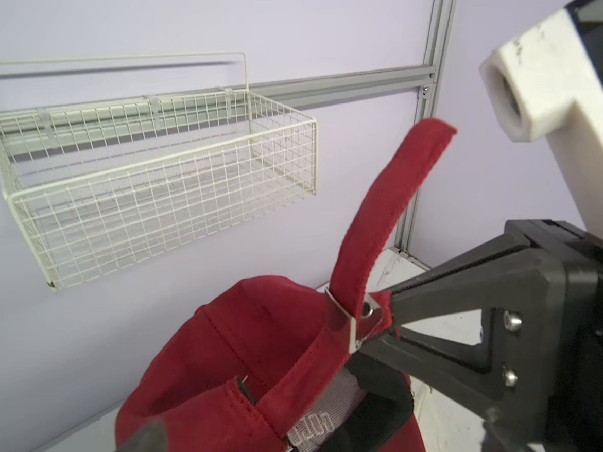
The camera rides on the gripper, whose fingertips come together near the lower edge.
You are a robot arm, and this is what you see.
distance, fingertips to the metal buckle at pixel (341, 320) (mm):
37
